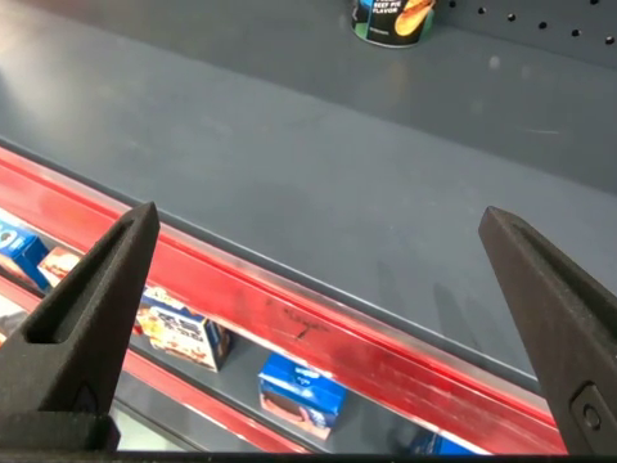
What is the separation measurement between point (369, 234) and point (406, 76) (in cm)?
16.0

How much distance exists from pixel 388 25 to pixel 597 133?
0.184 meters

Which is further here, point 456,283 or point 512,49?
point 512,49

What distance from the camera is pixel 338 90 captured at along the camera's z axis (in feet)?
1.060

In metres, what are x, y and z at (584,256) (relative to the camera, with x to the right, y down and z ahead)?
(0.160, 0.015, 0.248)

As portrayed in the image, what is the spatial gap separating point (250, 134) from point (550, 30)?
29.5 cm

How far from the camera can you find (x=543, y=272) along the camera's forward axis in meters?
0.097

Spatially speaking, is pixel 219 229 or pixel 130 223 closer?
pixel 130 223

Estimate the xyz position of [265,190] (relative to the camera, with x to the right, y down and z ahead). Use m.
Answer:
(-0.027, -0.025, 0.263)

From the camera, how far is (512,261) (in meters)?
0.109

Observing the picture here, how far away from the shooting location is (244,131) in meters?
0.291

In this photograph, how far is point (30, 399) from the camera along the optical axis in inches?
2.50

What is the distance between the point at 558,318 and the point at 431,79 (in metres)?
0.289

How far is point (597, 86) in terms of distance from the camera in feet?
1.125

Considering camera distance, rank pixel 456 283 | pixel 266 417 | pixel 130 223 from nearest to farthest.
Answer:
pixel 130 223 → pixel 456 283 → pixel 266 417

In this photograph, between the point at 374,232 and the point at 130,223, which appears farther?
the point at 374,232

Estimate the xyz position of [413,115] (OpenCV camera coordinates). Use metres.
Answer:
(0.077, -0.086, 0.311)

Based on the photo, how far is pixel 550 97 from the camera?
1.091ft

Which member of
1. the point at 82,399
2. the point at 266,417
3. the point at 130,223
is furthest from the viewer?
the point at 266,417

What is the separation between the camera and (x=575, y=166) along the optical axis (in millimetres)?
290

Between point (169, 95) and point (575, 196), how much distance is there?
28.8 centimetres

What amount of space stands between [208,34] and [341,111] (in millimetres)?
146

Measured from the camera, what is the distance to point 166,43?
0.347 metres
